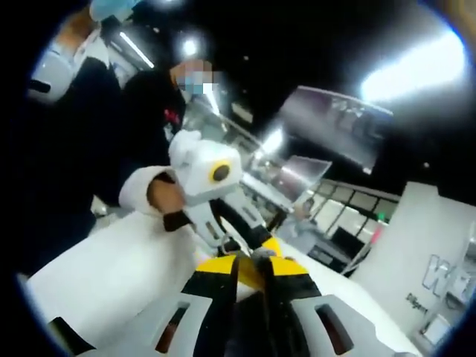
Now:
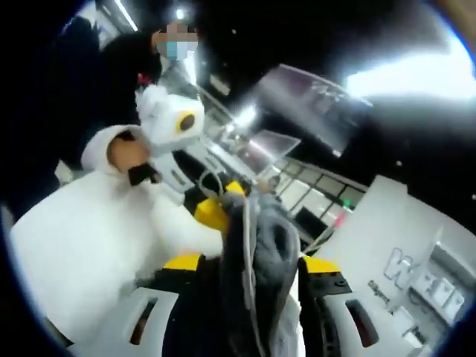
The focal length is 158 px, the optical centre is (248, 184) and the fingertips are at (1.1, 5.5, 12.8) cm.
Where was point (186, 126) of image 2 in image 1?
[221, 177]
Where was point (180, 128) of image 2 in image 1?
[215, 178]
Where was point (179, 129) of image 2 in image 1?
[214, 179]
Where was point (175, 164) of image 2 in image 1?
[211, 215]
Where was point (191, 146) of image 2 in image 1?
[229, 195]
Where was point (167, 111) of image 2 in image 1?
[200, 160]
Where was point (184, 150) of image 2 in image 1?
[222, 199]
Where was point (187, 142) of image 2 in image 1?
[224, 191]
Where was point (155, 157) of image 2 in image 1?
[190, 206]
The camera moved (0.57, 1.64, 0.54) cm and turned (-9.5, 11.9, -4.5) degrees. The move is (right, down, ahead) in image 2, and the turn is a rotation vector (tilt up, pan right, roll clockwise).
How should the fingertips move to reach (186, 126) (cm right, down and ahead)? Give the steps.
Same point in image 1: (221, 177)
Lens distortion: too large to triangulate
Estimated depth ≈ 15.5 cm
Right of the camera ≈ -6.8 cm
Down from the camera ≈ -6.4 cm
From the fingertips = (right, down, depth) - fingertips = (-6.8, -6.4, 15.5) - (1.1, 5.5, 12.8) = (-7.9, -11.9, 2.7) cm
Between the fingers? no
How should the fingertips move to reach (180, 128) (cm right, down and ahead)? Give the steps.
Same point in image 1: (215, 178)
Lens distortion: too large to triangulate
Estimated depth ≈ 15.1 cm
Right of the camera ≈ -7.3 cm
Down from the camera ≈ -6.1 cm
From the fingertips = (right, down, depth) - fingertips = (-7.3, -6.1, 15.1) - (1.1, 5.5, 12.8) = (-8.4, -11.6, 2.3) cm
Between the fingers? no
